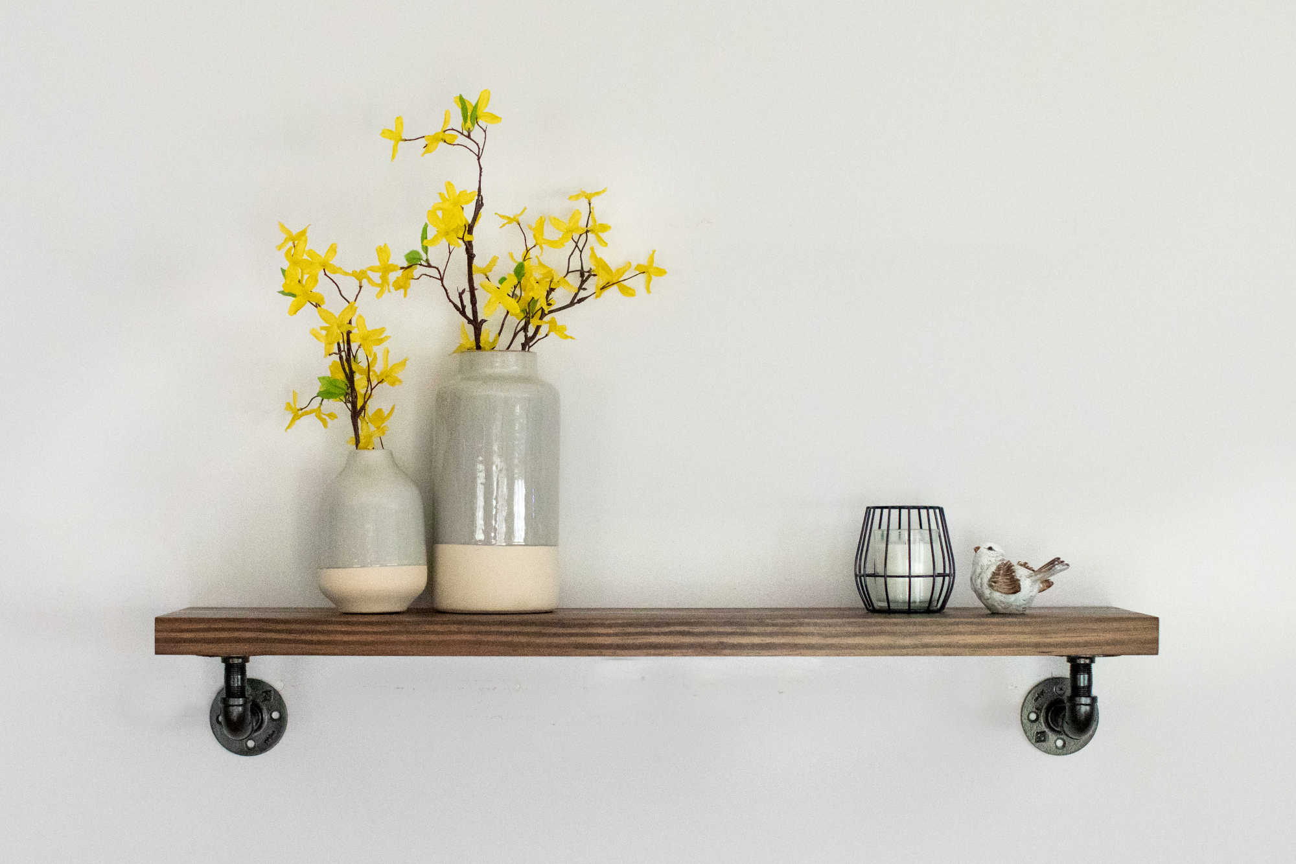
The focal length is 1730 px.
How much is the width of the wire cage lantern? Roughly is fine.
0.1 m
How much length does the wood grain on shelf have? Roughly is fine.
1.1 m
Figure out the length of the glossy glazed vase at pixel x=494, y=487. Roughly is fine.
0.3 m
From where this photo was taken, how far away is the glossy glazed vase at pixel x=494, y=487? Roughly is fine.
1.9 m
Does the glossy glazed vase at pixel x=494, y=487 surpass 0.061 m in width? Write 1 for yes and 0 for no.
1
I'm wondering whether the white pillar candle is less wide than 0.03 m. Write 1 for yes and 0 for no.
0
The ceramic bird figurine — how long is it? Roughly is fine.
0.1 m
